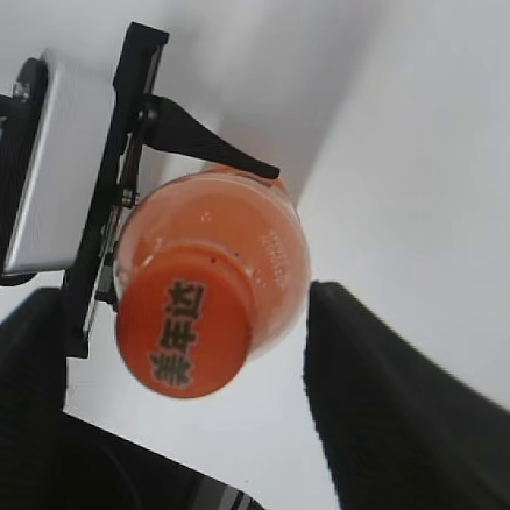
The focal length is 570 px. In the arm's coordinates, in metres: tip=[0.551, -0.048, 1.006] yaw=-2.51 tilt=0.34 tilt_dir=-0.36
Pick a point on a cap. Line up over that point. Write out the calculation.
Cap: pixel (185, 337)
Going straight down, the gripper lands at: (187, 328)
Error right in the image ≈ -0.001 m
Error up in the image ≈ -0.001 m
Image right, in the arm's axes = (cos(yaw), sin(yaw)) = (cos(-2.51), sin(-2.51)) = (-0.807, -0.590)
Image up, in the arm's axes = (-sin(yaw), cos(yaw)) = (0.590, -0.807)
Move = error right × image right + error up × image up = -0.001 × (-0.807, -0.590) + (-0.001) × (0.590, -0.807) = (0.000, 0.001) m
Goal = tip + move = (0.551, -0.048) + (0.000, 0.001) = (0.551, -0.047) m
Distance to move = √(0.000² + 0.001²) = 0.001 m
Already lined up (within 0.02 m)? 0.001 < 0.02, so yes
